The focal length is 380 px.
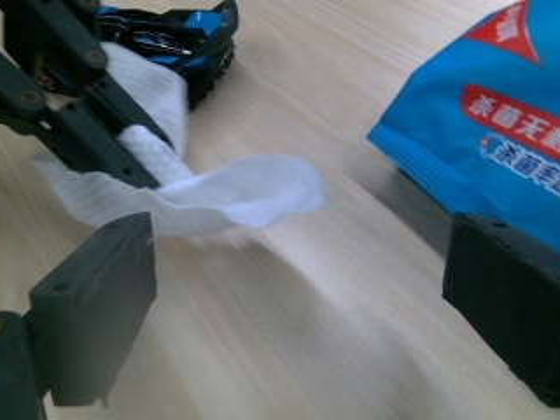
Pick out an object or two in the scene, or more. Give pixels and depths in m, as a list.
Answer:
- wipe (245, 198): 0.130 m

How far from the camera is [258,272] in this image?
6.02 inches

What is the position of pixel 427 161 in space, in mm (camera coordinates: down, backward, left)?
(-18, -144, -55)

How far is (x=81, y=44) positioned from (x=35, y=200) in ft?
0.311

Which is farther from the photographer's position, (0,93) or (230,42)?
(230,42)

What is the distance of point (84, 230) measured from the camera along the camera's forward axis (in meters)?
0.173

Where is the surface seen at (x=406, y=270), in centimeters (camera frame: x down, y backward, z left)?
(2.3, -14.8, -4.8)

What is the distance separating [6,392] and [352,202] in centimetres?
14.4

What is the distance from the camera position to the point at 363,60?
228 millimetres

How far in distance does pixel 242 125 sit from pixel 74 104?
9.4 centimetres

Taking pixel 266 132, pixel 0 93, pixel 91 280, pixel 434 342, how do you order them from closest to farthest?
1. pixel 91 280
2. pixel 0 93
3. pixel 434 342
4. pixel 266 132

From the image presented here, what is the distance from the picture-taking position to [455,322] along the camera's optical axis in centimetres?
13.5

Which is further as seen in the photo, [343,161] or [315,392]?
[343,161]

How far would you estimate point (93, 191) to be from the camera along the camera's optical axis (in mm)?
127

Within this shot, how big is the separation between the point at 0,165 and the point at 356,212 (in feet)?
0.636

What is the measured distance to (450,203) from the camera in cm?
13.9

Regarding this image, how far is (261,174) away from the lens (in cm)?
12.5

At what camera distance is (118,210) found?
12.8 cm
